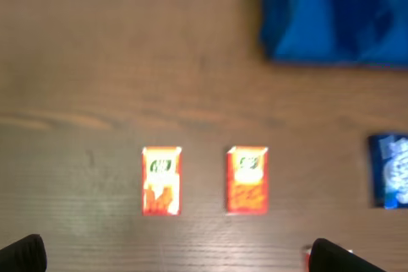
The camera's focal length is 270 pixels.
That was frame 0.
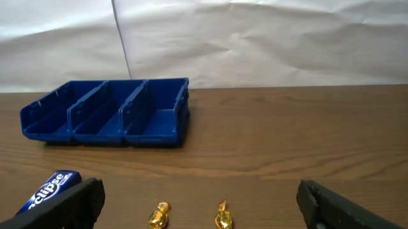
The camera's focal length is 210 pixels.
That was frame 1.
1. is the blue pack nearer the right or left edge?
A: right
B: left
B
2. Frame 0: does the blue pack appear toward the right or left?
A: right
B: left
A
